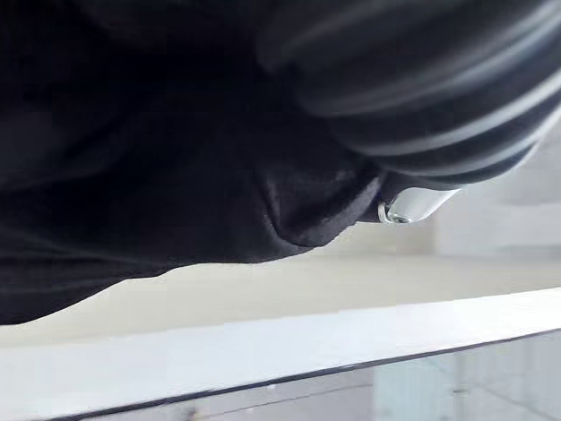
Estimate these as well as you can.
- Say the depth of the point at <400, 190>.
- 0.079 meters
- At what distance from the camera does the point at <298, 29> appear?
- 0.049 meters
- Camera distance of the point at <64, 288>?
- 0.085 meters
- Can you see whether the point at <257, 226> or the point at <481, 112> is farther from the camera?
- The point at <257, 226>
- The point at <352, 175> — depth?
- 0.077 meters
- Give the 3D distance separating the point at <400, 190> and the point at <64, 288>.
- 0.108 meters
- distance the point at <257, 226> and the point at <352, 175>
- 0.031 meters
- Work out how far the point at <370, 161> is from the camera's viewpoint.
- 0.074 meters
